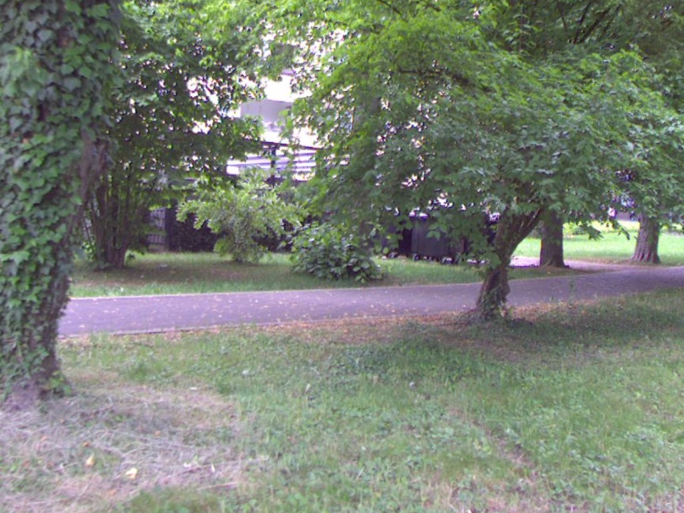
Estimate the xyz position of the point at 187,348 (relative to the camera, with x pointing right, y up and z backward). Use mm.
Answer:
(-1415, -811, -7588)

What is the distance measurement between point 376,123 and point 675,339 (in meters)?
4.68

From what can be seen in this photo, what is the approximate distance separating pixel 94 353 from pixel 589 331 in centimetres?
571

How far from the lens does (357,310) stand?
414 inches

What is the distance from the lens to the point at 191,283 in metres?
12.6

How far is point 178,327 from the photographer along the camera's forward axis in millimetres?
8415

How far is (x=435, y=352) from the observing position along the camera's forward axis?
24.8 ft

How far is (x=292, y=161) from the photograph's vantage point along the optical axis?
6.07 meters

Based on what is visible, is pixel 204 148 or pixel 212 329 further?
pixel 204 148

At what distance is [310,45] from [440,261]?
1262 centimetres

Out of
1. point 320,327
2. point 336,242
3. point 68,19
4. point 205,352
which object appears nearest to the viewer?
point 68,19

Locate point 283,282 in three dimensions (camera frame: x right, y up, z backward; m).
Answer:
(-0.95, -0.41, -13.51)

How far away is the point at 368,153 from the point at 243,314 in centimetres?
321

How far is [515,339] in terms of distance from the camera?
8925 mm

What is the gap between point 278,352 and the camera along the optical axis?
7531mm

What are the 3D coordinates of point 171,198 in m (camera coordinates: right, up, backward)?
(-3.73, 1.22, -17.94)

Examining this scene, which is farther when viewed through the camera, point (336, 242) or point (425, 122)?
point (336, 242)

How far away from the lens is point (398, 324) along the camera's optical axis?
9524 millimetres

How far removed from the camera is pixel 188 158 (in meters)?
16.7

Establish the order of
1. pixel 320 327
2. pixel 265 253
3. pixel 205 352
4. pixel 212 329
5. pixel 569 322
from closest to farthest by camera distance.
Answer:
pixel 205 352, pixel 212 329, pixel 320 327, pixel 569 322, pixel 265 253

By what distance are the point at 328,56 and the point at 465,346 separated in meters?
2.93

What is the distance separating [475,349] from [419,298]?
13.9 ft
